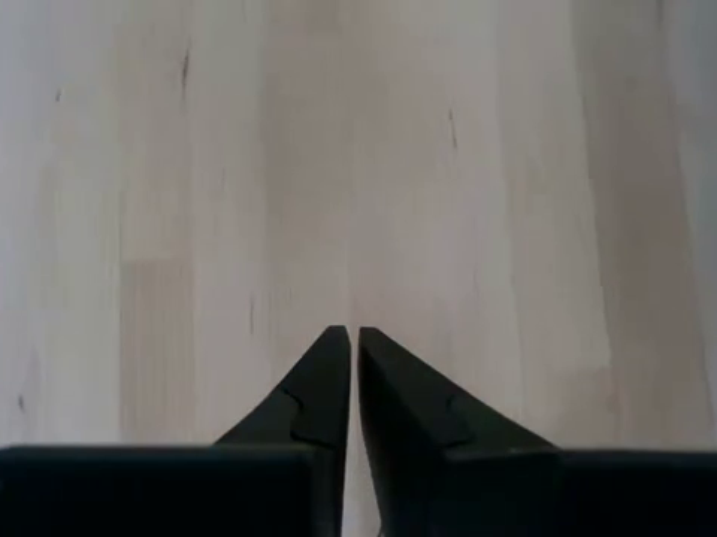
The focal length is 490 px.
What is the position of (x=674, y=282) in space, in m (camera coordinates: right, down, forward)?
(0.172, 0.008, 0.283)

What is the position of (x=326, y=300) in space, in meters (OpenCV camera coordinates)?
(-0.019, 0.019, 0.284)

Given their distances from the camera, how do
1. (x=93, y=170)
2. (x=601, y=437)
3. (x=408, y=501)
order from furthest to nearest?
(x=93, y=170) > (x=601, y=437) > (x=408, y=501)

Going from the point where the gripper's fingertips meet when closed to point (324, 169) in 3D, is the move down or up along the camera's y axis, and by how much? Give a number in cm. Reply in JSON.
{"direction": "up", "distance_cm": 7.8}

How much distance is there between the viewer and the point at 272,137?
296mm

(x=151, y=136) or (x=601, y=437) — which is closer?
(x=601, y=437)

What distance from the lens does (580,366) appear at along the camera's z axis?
0.914 feet

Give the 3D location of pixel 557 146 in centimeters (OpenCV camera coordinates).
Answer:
(11.4, -7.1, 29.3)

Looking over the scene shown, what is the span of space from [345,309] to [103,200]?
6.61 inches

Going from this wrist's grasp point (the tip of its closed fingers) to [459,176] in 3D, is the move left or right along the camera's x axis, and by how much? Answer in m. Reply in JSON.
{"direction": "right", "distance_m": 0.058}

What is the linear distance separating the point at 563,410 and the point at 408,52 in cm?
22.6

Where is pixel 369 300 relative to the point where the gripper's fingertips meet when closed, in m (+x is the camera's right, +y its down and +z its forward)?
(0.006, 0.000, 0.174)

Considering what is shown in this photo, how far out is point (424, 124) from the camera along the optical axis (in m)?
0.295

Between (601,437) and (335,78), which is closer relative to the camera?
(601,437)

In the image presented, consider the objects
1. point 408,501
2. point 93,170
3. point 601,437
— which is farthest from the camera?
point 93,170

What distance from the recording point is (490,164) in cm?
29.2

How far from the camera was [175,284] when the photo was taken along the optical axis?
28.7 cm

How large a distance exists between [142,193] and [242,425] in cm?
27.1

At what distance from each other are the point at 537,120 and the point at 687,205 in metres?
0.094

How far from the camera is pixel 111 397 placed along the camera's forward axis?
0.280 m

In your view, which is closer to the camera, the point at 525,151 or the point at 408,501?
the point at 408,501

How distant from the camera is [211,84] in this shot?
0.301m

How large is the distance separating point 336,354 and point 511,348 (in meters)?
0.212

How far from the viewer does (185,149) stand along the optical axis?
29.6 centimetres

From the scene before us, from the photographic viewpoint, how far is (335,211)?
0.952 ft

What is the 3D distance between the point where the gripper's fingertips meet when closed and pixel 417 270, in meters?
0.180

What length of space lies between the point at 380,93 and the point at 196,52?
0.122 m
